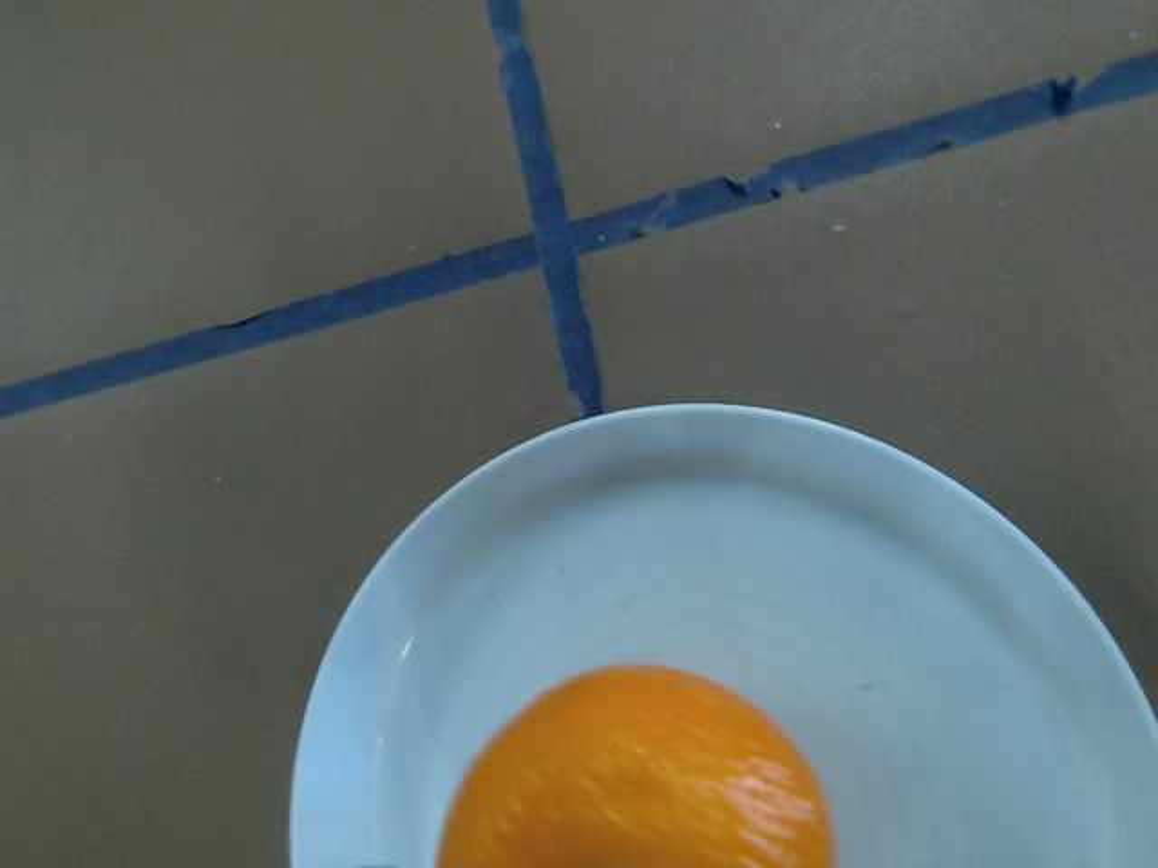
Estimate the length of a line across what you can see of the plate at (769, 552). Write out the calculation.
Real size ≈ 16.8 cm
Opposite edges: (333, 636), (1110, 636)
Size in pixels = 1110 − 333 = 777 px
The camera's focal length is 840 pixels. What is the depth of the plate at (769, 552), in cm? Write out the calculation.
Distance from the camera = focal length × real size ÷ size in pixels = 840 × 16.8 ÷ 777 = 18.2 cm
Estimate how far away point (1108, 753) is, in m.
0.17
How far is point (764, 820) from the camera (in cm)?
13.3
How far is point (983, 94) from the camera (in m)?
0.20
